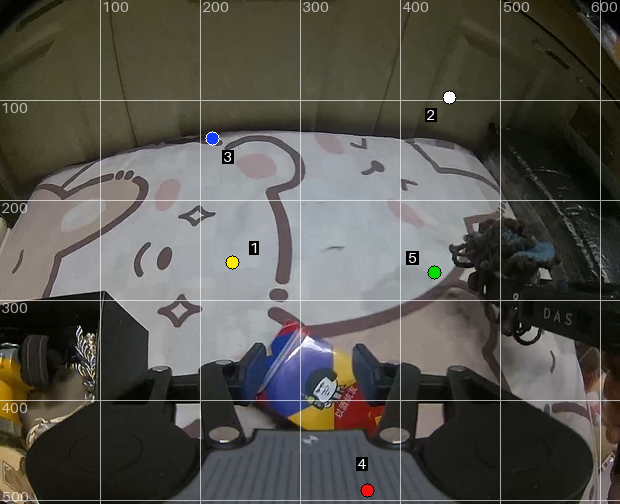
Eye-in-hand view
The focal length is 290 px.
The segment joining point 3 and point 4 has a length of 38.6cm.
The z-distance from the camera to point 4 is 4.3cm.
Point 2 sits 33.2cm from the camera.
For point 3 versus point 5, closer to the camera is point 5.
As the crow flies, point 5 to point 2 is 29.1cm.
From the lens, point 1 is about 24.3cm away.
